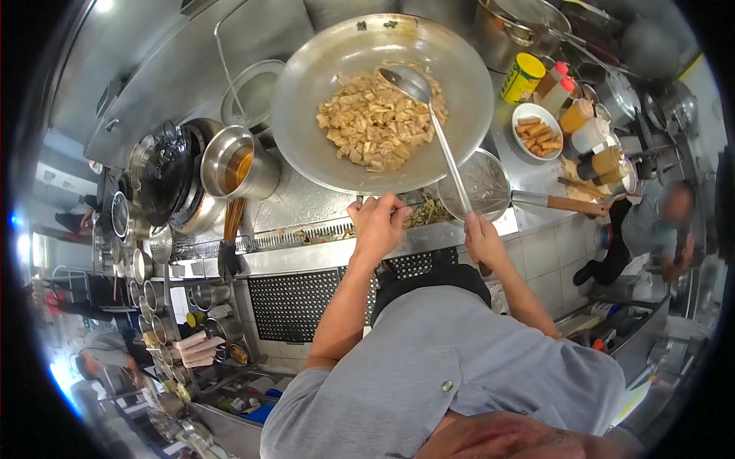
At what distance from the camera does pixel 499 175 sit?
2.120ft

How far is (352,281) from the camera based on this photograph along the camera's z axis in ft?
1.249

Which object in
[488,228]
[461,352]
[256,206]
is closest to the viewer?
[461,352]

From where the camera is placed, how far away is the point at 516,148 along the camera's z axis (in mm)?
639

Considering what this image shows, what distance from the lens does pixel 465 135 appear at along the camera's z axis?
50.1 centimetres

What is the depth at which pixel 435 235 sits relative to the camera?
0.656 metres

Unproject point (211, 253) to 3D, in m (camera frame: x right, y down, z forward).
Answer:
(-0.707, 0.200, 0.818)

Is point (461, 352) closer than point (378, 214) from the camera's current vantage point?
Yes

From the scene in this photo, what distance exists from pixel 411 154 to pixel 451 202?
17.3cm

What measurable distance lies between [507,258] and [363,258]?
27.8 cm

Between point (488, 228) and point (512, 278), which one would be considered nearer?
point (512, 278)

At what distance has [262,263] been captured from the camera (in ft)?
2.393

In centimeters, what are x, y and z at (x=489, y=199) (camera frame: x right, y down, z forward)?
(36.0, -2.5, 68.1)

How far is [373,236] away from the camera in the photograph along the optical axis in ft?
1.271

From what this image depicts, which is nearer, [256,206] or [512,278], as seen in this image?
[512,278]

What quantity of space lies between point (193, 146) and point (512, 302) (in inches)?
44.02

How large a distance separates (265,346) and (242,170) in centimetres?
140.4

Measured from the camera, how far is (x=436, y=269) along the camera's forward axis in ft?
4.141

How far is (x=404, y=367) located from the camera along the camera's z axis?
0.207 m

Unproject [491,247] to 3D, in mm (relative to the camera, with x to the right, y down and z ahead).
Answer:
(219, 77, 404)

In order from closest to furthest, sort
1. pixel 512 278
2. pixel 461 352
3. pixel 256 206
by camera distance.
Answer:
pixel 461 352 → pixel 512 278 → pixel 256 206

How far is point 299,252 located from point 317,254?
0.063 m

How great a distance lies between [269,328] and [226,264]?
101.8 cm
